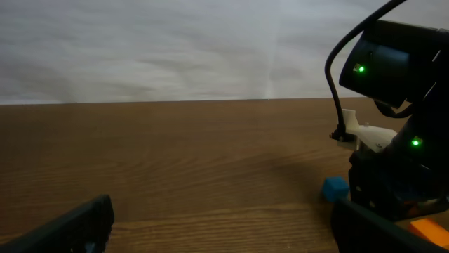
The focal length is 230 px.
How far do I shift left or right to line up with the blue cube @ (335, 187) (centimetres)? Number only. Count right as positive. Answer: +15.8
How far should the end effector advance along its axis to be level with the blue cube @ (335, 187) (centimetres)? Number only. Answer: 19.7
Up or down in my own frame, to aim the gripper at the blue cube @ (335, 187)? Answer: down
